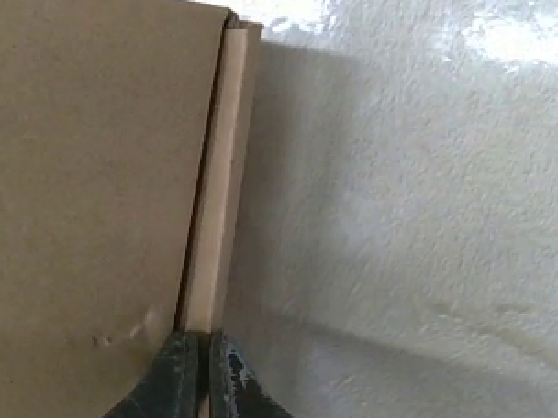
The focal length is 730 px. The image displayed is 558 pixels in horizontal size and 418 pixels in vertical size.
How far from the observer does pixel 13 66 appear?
0.131 metres

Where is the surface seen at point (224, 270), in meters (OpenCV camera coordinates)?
(-0.011, 0.012, 0.143)

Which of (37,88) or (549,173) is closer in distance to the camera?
(37,88)

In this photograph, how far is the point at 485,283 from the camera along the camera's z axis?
0.524ft

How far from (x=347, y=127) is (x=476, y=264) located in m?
0.041

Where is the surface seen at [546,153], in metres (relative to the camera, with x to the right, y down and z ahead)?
(0.054, -0.011, 0.154)

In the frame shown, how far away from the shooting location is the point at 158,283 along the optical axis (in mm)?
141

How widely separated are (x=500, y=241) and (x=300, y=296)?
0.047 m

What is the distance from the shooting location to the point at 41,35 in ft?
0.433

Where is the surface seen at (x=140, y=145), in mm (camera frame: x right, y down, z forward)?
(-27, -12, 138)

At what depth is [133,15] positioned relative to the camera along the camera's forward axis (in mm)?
137

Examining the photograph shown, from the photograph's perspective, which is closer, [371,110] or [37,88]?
[37,88]

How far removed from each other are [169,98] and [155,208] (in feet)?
0.070

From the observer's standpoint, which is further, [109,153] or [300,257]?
[300,257]

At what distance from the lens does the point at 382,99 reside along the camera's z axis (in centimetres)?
16.3

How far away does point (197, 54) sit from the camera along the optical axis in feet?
0.466

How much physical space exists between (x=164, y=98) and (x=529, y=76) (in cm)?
7.4

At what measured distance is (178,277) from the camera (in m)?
0.142

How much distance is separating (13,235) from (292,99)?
0.071m

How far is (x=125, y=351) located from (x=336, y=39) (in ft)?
0.269

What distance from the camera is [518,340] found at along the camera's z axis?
15.9 cm
